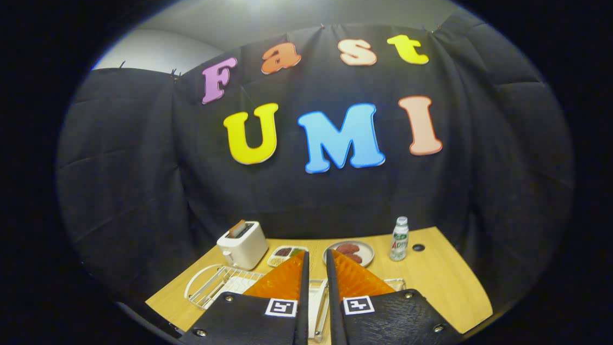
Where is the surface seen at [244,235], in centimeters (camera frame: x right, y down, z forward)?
(-23.6, 26.5, 60.2)

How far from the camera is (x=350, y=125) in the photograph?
2.436ft

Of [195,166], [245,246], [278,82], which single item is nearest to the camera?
[245,246]

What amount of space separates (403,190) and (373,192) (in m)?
0.144

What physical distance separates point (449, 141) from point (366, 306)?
90.1 cm

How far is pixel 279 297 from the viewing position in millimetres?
73

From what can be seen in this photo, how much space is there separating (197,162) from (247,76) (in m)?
0.613

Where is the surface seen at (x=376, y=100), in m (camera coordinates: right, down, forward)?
(0.307, -0.379, 0.703)

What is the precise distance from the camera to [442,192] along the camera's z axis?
0.666 meters

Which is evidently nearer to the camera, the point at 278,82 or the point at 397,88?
the point at 397,88

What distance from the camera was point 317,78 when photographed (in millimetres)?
747

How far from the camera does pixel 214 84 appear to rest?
2.714 ft

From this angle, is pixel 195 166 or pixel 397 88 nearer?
pixel 397 88

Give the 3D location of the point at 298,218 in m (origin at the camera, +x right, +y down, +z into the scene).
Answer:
(-0.040, 0.247, 0.812)

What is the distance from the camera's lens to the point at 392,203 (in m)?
0.725

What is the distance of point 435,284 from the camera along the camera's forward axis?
31.2cm

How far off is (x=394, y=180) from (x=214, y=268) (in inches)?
35.74

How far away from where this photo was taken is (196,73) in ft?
2.735

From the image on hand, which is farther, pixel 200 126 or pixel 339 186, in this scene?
pixel 200 126

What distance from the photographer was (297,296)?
74mm

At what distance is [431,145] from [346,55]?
66.2cm

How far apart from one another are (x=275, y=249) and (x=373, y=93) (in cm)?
92.6

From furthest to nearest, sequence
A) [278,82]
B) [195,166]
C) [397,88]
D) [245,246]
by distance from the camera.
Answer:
[195,166], [278,82], [397,88], [245,246]
